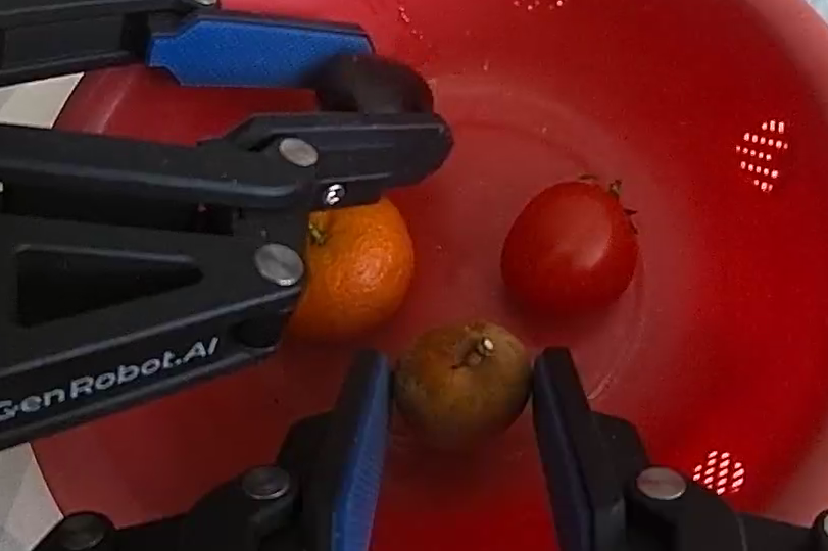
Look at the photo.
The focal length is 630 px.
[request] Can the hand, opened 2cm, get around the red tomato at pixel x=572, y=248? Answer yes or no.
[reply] No.
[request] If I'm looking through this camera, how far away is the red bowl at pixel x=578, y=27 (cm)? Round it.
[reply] Around 17cm.
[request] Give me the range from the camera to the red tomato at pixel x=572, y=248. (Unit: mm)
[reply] Around 139mm.
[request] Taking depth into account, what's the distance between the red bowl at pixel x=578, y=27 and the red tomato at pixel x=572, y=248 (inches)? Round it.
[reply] Around 3in.
